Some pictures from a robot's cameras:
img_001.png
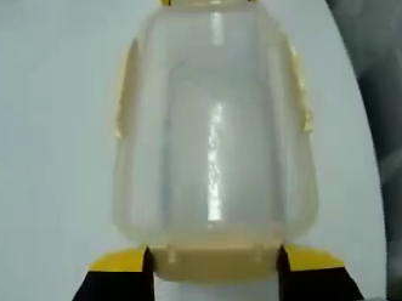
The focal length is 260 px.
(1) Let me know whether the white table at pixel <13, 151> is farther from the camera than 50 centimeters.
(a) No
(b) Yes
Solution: a
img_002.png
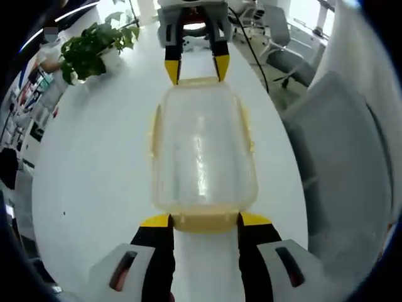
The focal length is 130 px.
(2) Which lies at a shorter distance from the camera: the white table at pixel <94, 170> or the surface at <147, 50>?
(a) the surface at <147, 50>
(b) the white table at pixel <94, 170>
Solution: b
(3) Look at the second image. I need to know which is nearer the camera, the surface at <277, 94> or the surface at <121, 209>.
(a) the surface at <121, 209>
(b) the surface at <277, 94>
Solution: a
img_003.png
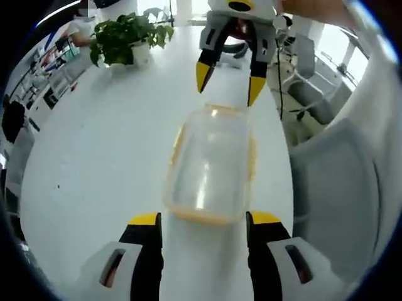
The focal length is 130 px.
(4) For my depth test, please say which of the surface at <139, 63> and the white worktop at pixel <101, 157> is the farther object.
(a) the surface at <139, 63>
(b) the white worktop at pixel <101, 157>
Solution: a
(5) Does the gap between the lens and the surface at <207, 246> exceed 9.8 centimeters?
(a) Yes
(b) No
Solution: a
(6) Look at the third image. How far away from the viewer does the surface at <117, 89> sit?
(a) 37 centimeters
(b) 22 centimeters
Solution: a
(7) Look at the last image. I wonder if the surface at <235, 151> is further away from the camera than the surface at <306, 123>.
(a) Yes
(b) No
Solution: b
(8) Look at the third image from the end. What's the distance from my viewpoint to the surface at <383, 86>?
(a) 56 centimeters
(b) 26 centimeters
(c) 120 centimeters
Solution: b
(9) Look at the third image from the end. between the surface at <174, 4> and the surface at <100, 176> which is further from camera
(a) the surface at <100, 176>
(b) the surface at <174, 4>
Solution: a
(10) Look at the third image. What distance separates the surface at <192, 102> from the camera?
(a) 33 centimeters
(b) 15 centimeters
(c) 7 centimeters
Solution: a
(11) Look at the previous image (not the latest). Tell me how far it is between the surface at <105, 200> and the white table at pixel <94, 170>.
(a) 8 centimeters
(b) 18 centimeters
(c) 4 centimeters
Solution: a
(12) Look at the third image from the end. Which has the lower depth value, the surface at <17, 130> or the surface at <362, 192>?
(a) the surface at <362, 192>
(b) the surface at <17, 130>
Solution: a
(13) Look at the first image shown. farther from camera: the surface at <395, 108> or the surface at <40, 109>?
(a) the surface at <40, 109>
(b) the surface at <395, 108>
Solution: a
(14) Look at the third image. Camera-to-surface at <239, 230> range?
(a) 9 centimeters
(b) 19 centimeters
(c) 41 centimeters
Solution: b
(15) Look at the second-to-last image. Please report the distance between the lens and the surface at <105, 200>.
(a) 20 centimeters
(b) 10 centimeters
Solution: a
